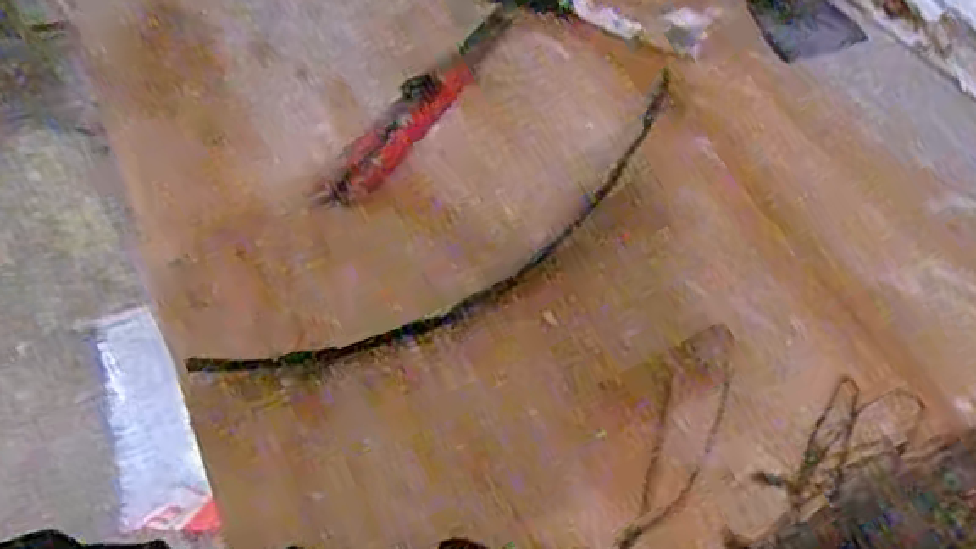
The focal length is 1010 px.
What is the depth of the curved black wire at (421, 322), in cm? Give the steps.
Endpoints: (187, 371), (670, 80)
Real span ~ 28.3 cm
Span in pixels = sqrt((670 - 187)**2 + (371 - 80)**2) = 564 px
Distance from the camera = focal length * real span / span in pixels = 1010 * 28.3 / 564 = 50.7 cm
